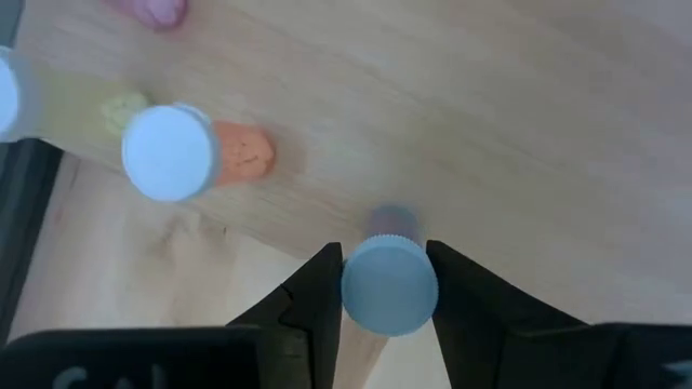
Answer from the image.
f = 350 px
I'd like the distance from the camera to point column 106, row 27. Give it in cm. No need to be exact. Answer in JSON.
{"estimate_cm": 15}
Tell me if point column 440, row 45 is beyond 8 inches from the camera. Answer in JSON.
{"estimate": false}
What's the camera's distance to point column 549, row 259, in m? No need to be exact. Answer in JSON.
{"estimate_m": 0.15}
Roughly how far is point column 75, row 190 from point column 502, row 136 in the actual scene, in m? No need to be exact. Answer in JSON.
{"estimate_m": 0.24}
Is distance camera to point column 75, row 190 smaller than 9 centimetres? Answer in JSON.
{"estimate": false}
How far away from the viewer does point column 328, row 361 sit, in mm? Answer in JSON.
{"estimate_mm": 79}
